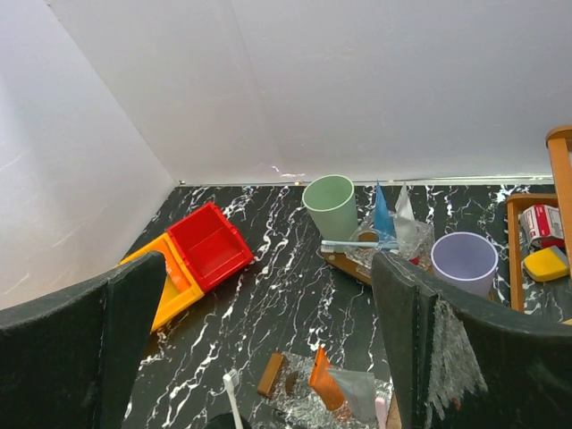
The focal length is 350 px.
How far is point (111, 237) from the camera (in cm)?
90.8
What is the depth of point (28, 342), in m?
0.067
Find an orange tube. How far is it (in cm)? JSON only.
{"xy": [323, 383], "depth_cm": 39.8}
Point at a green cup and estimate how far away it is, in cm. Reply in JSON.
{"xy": [328, 198], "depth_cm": 62.8}
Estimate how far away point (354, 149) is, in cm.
78.6
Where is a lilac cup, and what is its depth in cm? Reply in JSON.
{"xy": [463, 256], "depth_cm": 48.5}
